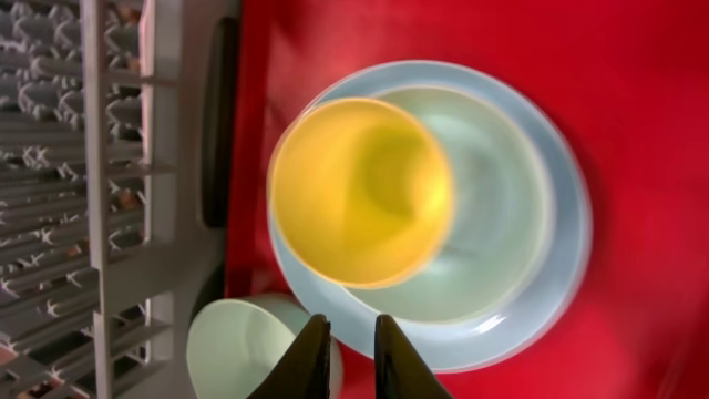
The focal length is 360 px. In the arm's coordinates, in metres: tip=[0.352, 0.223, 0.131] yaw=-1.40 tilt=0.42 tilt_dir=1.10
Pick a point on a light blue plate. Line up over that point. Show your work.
Light blue plate: at (461, 345)
Where the gripper would land: (420, 228)
Offset right in the picture ≈ 0.025 m
Offset up in the picture ≈ -0.078 m
Picture right, in the arm's axes = (cos(yaw), sin(yaw)) = (cos(-1.40), sin(-1.40)) = (0.170, -0.985)
Picture up, in the arm's axes = (-sin(yaw), cos(yaw)) = (0.985, 0.170)
Move = offset right · picture right + offset up · picture up = 0.025 · (0.170, -0.985) + (-0.078) · (0.985, 0.170) = (-0.073, -0.038) m
New position = tip + move = (0.352, 0.223) + (-0.073, -0.038) = (0.279, 0.185) m
Distance to move = √((-0.073)² + (-0.038)²) = 0.082 m
Lined up already (within 0.02 m)? 0.082 ≥ 0.02, so no
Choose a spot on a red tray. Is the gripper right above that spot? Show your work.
Red tray: at (604, 59)
Where the gripper would land: (420, 228)
Offset right in the picture ≈ 0.084 m
Offset up in the picture ≈ 0.089 m
Picture right, in the arm's axes = (cos(yaw), sin(yaw)) = (cos(-1.40), sin(-1.40)) = (0.170, -0.985)
Picture up, in the arm's axes = (-sin(yaw), cos(yaw)) = (0.985, 0.170)
Move = offset right · picture right + offset up · picture up = 0.084 · (0.170, -0.985) + 0.089 · (0.985, 0.170) = (0.102, -0.068) m
New position = tip + move = (0.352, 0.223) + (0.102, -0.068) = (0.454, 0.155) m
Distance to move = √(0.102² + (-0.068)²) = 0.123 m
Lined up (within 0.02 m)? 0.123 ≥ 0.02, so no
